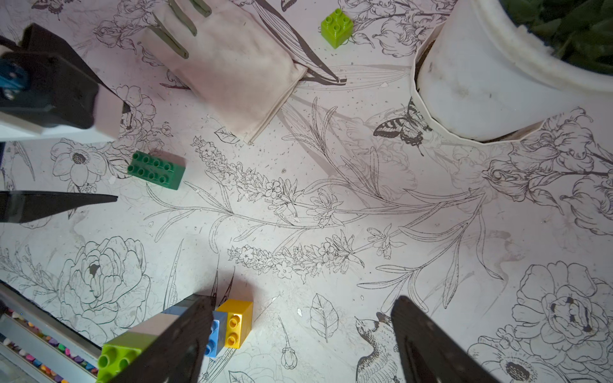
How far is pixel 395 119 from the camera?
283 millimetres

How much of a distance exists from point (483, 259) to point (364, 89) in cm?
24.3

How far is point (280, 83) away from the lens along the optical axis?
295 mm

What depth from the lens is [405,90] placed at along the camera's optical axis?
28.8 cm

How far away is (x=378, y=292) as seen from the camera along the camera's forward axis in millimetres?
254

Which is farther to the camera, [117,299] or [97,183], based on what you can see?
[97,183]

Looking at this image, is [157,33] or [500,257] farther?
[157,33]

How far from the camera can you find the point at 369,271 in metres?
0.26

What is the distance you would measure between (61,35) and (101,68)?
0.10 metres

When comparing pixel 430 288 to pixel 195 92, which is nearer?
pixel 430 288

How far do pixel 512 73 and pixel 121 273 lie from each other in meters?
0.46

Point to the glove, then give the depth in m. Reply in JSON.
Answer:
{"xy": [232, 66], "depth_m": 0.309}

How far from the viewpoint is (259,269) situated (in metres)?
0.27

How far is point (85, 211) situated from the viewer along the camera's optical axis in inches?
11.97

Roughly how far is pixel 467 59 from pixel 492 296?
23.6cm

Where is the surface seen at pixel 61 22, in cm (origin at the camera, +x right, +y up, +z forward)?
(-40.2, 25.8, 36.0)

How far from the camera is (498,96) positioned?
183 millimetres

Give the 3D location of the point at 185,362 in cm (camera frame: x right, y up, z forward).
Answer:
(-4.3, -6.1, 8.0)
